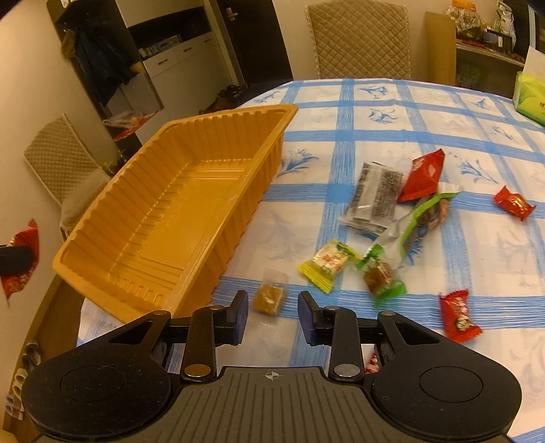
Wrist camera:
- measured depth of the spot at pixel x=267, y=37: 2.258 metres
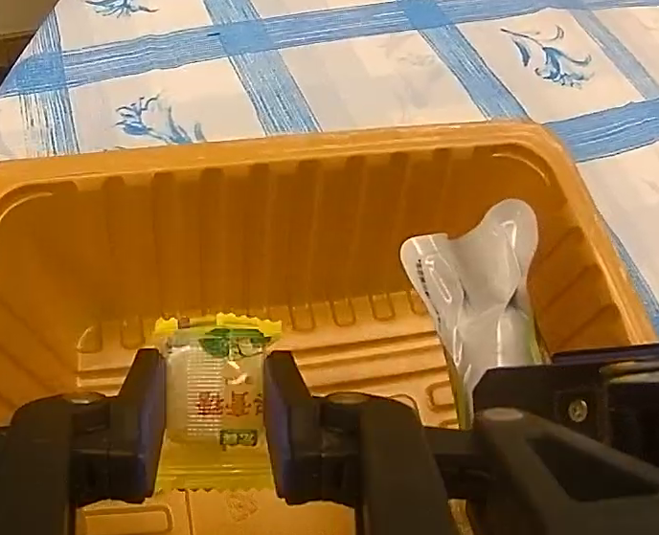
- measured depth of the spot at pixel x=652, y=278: 0.315 metres
